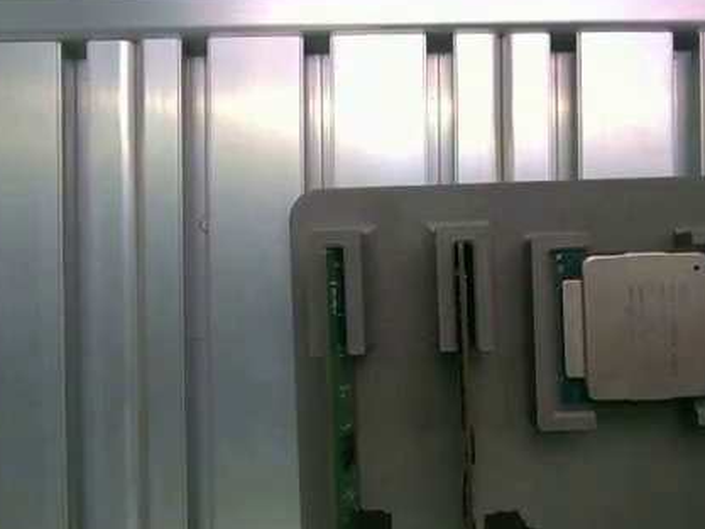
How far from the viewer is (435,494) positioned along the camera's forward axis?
0.203m

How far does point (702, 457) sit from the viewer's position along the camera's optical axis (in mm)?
196

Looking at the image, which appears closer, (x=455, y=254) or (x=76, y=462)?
(x=455, y=254)

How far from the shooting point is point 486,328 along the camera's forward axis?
0.181m

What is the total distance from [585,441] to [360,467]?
0.070m

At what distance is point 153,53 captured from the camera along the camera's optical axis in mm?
223

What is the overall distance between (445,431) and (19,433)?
0.138 meters

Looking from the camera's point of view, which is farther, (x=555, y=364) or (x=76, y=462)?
(x=76, y=462)

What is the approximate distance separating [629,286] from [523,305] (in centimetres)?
3.2

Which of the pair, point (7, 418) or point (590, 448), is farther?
point (7, 418)

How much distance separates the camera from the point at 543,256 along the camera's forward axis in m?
0.194

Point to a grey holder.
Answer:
(408, 428)

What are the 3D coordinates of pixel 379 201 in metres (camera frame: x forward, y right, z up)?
(0.210, 0.009, 0.019)

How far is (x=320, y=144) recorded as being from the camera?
22.0 centimetres

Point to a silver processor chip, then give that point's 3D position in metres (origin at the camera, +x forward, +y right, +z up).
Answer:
(644, 325), at (0.186, 0.085, -0.018)

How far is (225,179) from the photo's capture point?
21.9cm

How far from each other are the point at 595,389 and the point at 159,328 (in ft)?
0.451

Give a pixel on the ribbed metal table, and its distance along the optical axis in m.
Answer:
(70,342), 0.223 m

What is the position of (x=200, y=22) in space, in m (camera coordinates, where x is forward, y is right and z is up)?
(0.222, -0.049, 0.078)

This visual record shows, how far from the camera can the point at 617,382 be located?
18.7 centimetres
